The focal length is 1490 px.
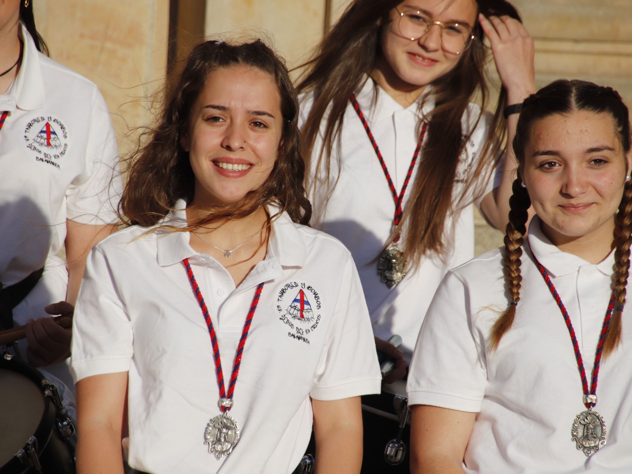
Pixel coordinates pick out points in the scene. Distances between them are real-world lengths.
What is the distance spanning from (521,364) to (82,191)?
109 inches

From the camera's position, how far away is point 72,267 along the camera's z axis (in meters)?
7.00

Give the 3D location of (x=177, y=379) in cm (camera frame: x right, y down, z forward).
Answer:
(-44, 45, 472)

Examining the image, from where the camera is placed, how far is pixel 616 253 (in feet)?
17.2

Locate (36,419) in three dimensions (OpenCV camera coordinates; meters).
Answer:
(-0.93, 0.61, 4.99)

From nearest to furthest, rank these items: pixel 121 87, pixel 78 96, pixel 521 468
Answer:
pixel 521 468 → pixel 78 96 → pixel 121 87

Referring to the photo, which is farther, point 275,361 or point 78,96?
point 78,96

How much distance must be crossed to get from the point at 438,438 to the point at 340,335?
1.71 ft

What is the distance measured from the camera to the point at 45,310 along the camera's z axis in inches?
234

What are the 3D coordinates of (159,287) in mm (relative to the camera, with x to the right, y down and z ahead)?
(-521, 167, 4974)

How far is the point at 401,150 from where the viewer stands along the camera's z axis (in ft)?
24.0

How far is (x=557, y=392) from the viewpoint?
474 centimetres

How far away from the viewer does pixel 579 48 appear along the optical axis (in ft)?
36.6

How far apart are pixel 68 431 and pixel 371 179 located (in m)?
2.58

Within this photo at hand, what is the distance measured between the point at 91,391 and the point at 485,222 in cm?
592

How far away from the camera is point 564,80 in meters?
5.45

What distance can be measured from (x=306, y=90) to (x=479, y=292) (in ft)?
9.23

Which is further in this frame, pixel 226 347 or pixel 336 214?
pixel 336 214

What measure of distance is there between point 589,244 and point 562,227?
25cm

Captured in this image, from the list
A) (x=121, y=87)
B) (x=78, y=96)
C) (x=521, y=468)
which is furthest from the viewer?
(x=121, y=87)

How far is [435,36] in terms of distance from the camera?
7.09 m

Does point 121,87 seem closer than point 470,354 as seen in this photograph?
No

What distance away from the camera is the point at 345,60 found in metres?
7.62
